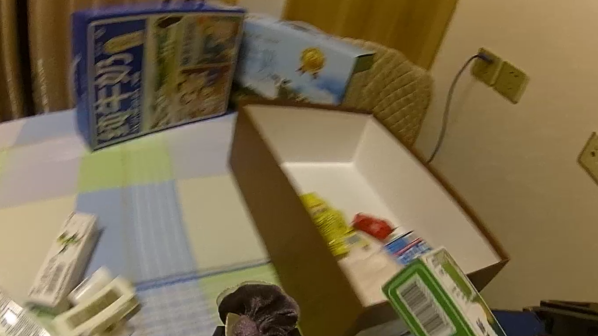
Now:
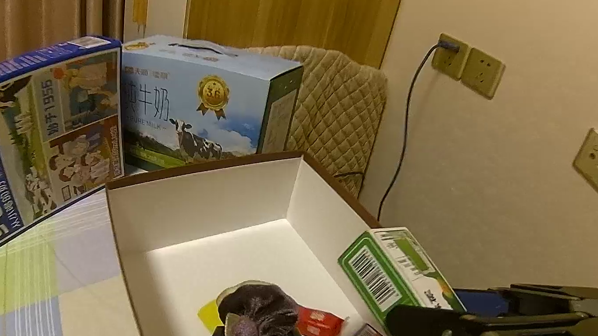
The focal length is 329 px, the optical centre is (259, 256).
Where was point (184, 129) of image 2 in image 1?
[282, 84]
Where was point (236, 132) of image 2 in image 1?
[325, 90]
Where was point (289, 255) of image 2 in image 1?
[354, 186]
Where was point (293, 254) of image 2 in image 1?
[357, 186]
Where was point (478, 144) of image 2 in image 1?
[503, 139]
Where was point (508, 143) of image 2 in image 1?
[527, 140]
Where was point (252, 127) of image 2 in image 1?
[338, 88]
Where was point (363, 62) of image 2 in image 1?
[415, 63]
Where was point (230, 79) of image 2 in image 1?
[326, 52]
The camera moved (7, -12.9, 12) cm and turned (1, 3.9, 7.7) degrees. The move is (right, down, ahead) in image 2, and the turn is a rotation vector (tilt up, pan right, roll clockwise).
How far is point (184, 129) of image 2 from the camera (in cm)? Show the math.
Same point in image 1: (282, 84)
Lens distortion: too large to triangulate
Estimated depth ≈ 42.6 cm
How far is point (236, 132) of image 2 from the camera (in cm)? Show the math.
Same point in image 1: (325, 90)
Lens distortion: too large to triangulate
Estimated depth ≈ 39.8 cm
